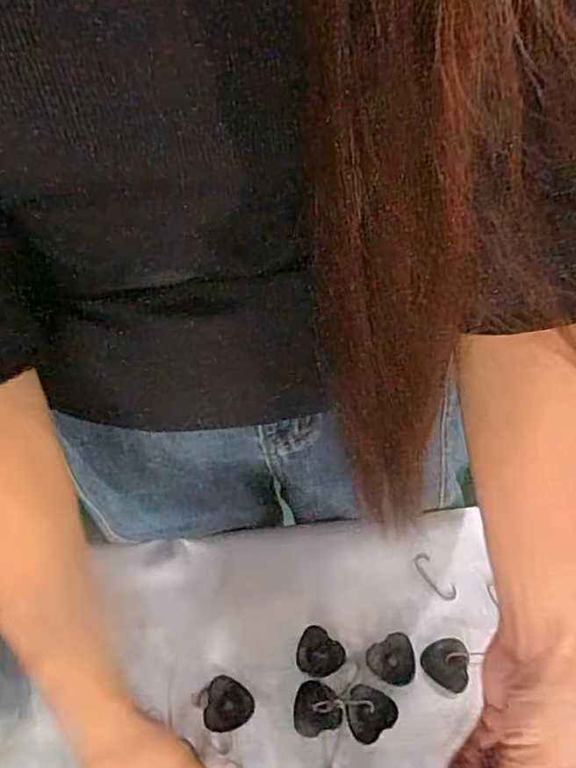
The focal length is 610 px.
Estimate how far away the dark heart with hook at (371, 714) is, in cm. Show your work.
Edge pixels: (367, 685), (367, 745)
Physical size ≈ 4.2 cm
Apparent size = 745 - 685 = 60 px
Depth = focal length × physical size / apparent size = 610 × 4.2 / 60 = 42.7 cm
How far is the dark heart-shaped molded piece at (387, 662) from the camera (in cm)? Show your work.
Edge pixels: (396, 632), (396, 686)
Physical size ≈ 4.0 cm
Apparent size = 686 - 632 = 54 px
Depth = focal length × physical size / apparent size = 610 × 4.0 / 54 = 45.2 cm
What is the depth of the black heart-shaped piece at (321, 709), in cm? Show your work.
Edge pixels: (313, 680), (313, 738)
Physical size ≈ 4.1 cm
Apparent size = 738 - 680 = 58 px
Depth = focal length × physical size / apparent size = 610 × 4.1 / 58 = 43.1 cm
